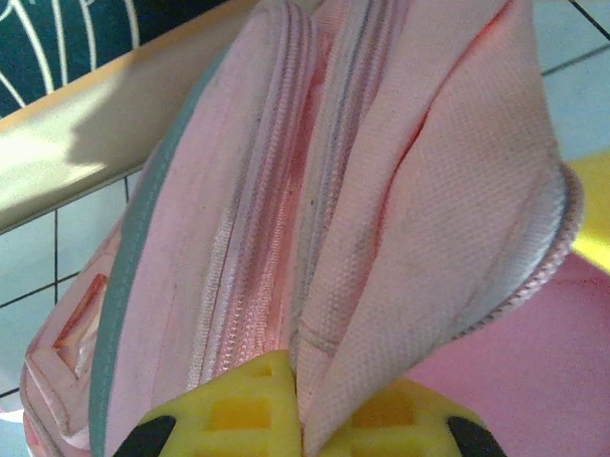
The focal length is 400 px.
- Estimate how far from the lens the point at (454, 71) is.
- Approx. 7.5 cm
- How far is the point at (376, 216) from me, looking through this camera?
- Approx. 7.2 cm
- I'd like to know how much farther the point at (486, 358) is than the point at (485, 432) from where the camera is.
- Approx. 17.3 cm
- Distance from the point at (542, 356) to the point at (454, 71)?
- Approx. 21.8 cm
